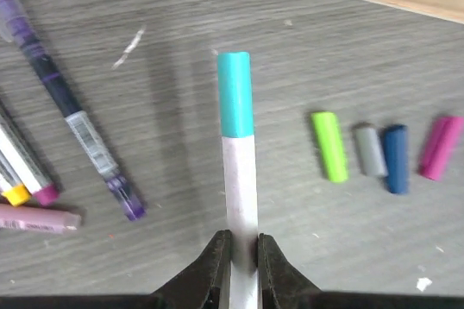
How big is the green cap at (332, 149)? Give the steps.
Actual span: about 4.1 cm
Opposite edges: (323, 112), (340, 182)
Apparent span = sqrt((340 - 323)^2 + (182 - 112)^2) = 72 px
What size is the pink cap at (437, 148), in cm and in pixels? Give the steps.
Actual span: about 4.0 cm
Opposite edges: (425, 176), (453, 116)
Apparent span = sqrt((453 - 425)^2 + (176 - 116)^2) = 66 px
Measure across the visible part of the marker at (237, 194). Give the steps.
Actual span: about 1.2 cm
Opposite edges: (226, 195), (256, 193)
Apparent span = sqrt((256 - 226)^2 + (195 - 193)^2) = 30 px
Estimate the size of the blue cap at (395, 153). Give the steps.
Actual span: about 4.1 cm
Opposite edges: (395, 125), (396, 193)
Apparent span = sqrt((396 - 395)^2 + (193 - 125)^2) = 68 px
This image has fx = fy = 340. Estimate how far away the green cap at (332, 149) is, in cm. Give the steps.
Distance = focal length * actual span / apparent span = 340 * 4.1 / 72 = 19.4 cm
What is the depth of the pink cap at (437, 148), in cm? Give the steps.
Distance = focal length * actual span / apparent span = 340 * 4.0 / 66 = 20.6 cm
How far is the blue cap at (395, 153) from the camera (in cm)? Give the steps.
Distance = focal length * actual span / apparent span = 340 * 4.1 / 68 = 20.5 cm
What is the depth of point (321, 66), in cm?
18.9
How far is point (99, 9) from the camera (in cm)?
15.7
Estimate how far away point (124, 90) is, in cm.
16.7
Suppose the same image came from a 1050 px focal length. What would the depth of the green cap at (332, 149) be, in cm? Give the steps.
Distance = focal length * actual span / apparent span = 1050 * 4.1 / 72 = 59.8 cm
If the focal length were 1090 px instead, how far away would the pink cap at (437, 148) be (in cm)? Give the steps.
Distance = focal length * actual span / apparent span = 1090 * 4.0 / 66 = 66.1 cm
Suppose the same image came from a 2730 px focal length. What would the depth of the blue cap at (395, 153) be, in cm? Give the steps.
Distance = focal length * actual span / apparent span = 2730 * 4.1 / 68 = 164.6 cm
